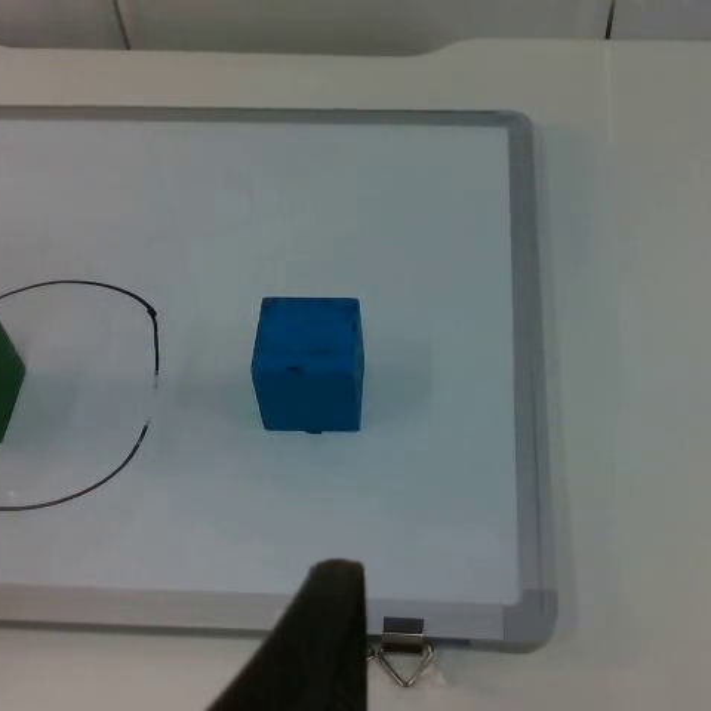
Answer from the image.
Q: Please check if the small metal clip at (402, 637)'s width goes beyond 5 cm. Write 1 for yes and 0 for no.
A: 0
